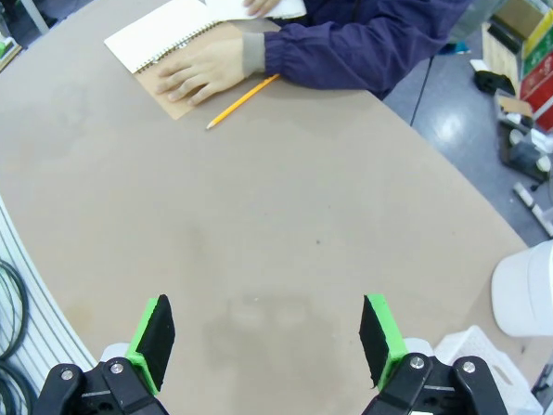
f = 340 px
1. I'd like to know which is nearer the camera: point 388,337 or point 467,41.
point 388,337
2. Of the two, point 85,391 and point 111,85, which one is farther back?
point 111,85
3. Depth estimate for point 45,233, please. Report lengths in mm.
approx. 439 mm
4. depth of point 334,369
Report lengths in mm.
approx. 400 mm
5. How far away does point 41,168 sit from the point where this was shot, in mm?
approx. 474 mm
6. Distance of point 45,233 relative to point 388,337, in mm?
approx. 522 mm
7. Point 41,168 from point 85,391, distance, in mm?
approx. 537 mm
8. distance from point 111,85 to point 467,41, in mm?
approx. 2278 mm
